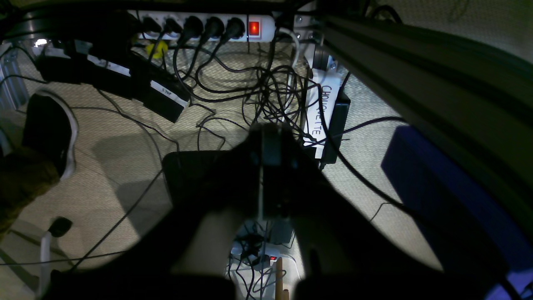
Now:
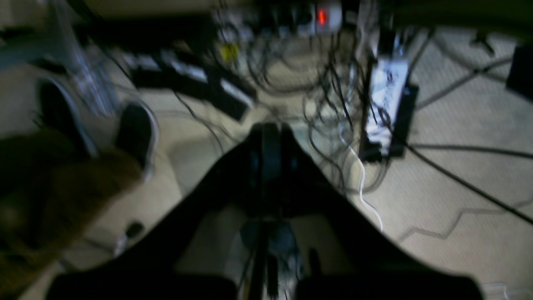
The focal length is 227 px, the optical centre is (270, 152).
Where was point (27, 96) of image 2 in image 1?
out of view
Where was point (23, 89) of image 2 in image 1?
out of view
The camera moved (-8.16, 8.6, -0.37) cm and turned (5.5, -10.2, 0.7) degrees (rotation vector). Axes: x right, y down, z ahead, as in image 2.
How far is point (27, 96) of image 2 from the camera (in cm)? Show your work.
Match in image 1: out of view, so can't triangulate
Depth by eye ≈ 46.0 cm
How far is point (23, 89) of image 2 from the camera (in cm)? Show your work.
Match in image 1: out of view, so can't triangulate
Depth by eye ≈ 45.1 cm
